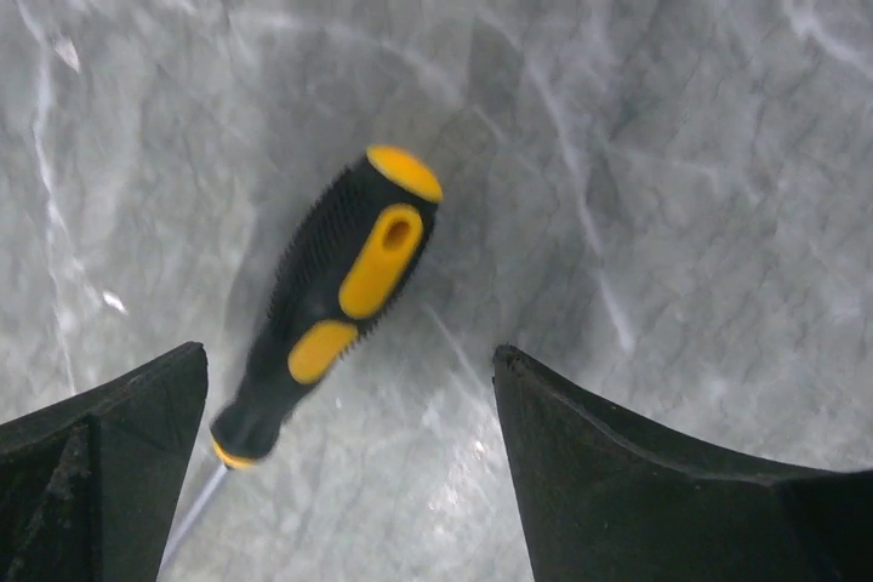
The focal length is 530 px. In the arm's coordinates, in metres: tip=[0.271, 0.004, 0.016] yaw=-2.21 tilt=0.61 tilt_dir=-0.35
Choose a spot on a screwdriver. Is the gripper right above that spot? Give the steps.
Screwdriver: pixel (330, 292)
Spot straight below the gripper: (348, 354)
Offset right in the picture ≈ 0.001 m
Offset up in the picture ≈ 0.024 m
Picture right, in the arm's axes = (cos(yaw), sin(yaw)) = (cos(-2.21), sin(-2.21)) = (-0.597, -0.803)
Picture up, in the arm's axes = (-sin(yaw), cos(yaw)) = (0.803, -0.597)
Move = offset right * picture right + offset up * picture up = 0.001 * (-0.597, -0.803) + 0.024 * (0.803, -0.597) = (0.019, -0.015) m
New position = tip + move = (0.271, 0.004) + (0.019, -0.015) = (0.290, -0.011) m
Distance to move = sqrt(0.019^2 + (-0.015)^2) = 0.024 m
Lined up (within 0.02 m)? 0.024 >= 0.02, so no
